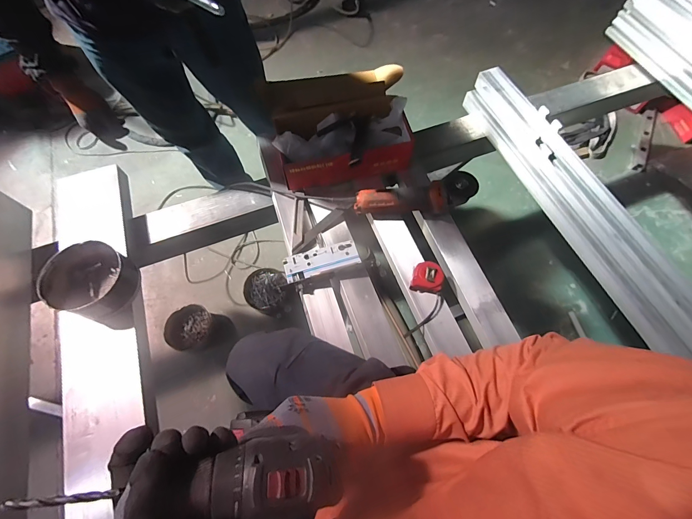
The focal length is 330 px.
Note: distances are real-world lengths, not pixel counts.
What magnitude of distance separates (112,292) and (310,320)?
42.4 centimetres

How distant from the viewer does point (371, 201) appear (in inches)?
31.06

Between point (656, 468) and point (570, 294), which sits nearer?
point (656, 468)

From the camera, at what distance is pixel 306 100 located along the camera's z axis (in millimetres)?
921

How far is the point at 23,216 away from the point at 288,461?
1.06 m

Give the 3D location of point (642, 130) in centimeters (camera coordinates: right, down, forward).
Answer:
(164.9, -71.8, 178.7)

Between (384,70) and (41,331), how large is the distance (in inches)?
65.96

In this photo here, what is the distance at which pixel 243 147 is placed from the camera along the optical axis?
174.0 cm

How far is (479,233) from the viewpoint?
145.4 cm

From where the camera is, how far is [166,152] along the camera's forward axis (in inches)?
68.86

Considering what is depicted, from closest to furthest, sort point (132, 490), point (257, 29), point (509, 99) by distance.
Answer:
point (132, 490) < point (509, 99) < point (257, 29)

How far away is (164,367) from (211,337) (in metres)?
0.18

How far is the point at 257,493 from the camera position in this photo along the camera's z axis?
0.24 meters

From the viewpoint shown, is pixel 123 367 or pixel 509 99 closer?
pixel 123 367

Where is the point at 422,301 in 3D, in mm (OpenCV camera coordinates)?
(175, 96, 740)

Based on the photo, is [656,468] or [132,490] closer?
[656,468]

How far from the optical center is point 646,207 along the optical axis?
1609mm

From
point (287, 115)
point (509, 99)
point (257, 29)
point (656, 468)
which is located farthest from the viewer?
point (257, 29)

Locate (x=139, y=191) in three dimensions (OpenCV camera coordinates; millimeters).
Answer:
(-1058, -353, 1690)

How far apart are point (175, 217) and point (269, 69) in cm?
150.8

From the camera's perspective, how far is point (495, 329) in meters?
0.72

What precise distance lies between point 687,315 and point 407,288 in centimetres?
65.3

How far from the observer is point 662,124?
1.88 metres
